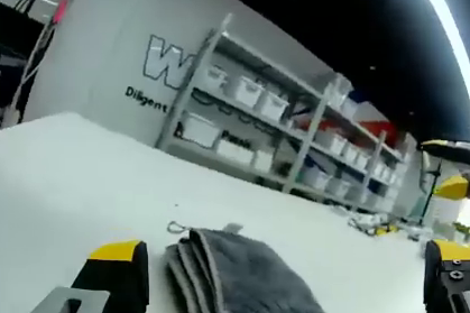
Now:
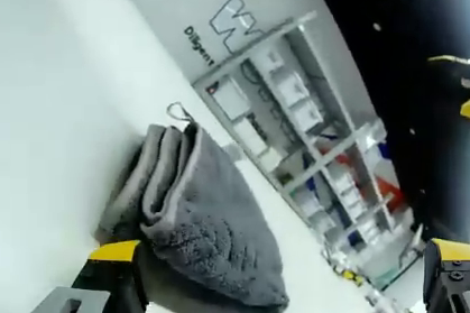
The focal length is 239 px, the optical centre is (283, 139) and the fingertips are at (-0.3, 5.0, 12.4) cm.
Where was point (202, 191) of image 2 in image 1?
[234, 288]
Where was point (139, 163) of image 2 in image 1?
[185, 296]
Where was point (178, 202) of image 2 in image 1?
[224, 308]
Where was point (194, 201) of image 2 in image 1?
[235, 301]
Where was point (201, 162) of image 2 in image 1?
[218, 265]
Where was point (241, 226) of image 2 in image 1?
[271, 291]
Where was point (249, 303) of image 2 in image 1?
out of view
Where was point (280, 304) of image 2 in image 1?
out of view
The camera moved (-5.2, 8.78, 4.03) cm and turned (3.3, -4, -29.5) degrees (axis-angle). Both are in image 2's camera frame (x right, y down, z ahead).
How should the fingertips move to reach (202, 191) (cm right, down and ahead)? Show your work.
Same point in image 1: (234, 288)
Lens distortion: too large to triangulate
Estimated depth ≈ 17.0 cm
Right of the camera ≈ -6.1 cm
Down from the camera ≈ 3.9 cm
Offset = (right, down, depth) - fingertips = (-6.1, 3.9, 17.0) - (-0.3, 5.0, 12.4) = (-5.8, -1.1, 4.6) cm
Is that point where the fingertips would close? no
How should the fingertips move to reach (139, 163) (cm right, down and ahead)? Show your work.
Same point in image 1: (185, 296)
Lens distortion: too large to triangulate
Estimated depth ≈ 15.1 cm
Right of the camera ≈ -10.5 cm
Down from the camera ≈ 1.8 cm
Offset = (right, down, depth) - fingertips = (-10.5, 1.8, 15.1) - (-0.3, 5.0, 12.4) = (-10.2, -3.2, 2.7) cm
Is that point where the fingertips would close? no
